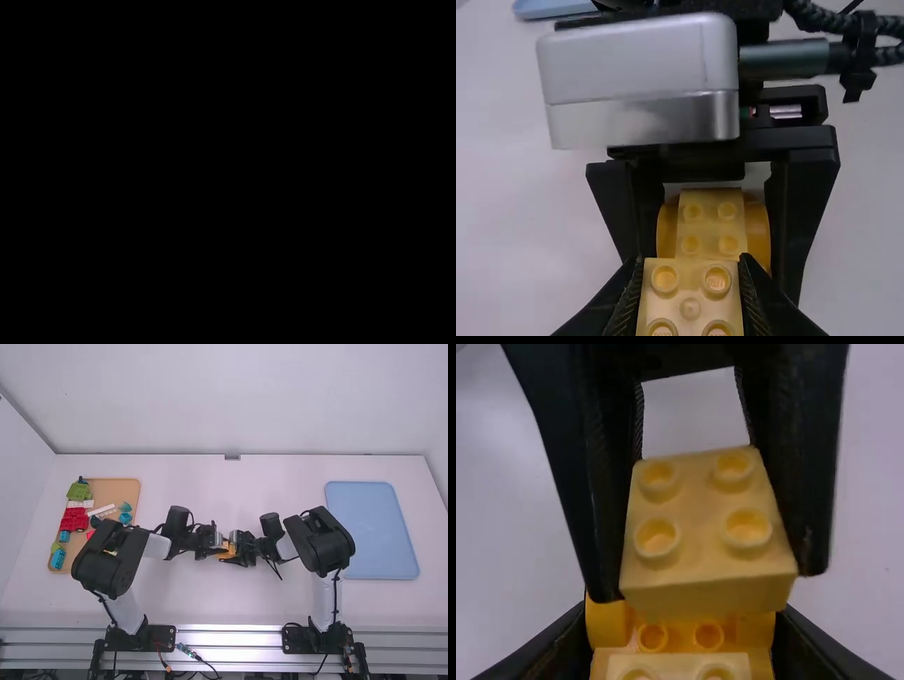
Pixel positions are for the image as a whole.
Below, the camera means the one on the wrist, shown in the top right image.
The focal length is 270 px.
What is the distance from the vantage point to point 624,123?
60 mm

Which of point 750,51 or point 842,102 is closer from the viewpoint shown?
point 750,51

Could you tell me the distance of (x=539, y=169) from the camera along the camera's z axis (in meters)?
0.213

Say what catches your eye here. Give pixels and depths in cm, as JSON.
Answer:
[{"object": "pale yellow block", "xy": [689, 309], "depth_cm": 8.3}]

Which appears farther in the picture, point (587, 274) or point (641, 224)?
point (587, 274)

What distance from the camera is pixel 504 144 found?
9.30 inches

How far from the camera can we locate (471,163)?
0.741 ft

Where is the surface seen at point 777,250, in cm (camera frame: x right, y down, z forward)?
(3.7, 3.2, 11.1)

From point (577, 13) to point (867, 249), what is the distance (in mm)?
445

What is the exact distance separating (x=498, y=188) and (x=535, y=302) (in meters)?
0.100

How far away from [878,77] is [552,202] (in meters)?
0.287

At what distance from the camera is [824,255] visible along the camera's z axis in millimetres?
150

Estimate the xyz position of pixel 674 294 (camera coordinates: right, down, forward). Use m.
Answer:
(-0.004, 0.040, 0.087)

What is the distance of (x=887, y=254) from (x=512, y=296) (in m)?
0.210

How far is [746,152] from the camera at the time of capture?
0.104 meters

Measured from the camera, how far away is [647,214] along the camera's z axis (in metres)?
0.121

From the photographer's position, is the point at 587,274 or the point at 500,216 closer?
the point at 587,274

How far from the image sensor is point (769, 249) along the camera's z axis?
11.7cm
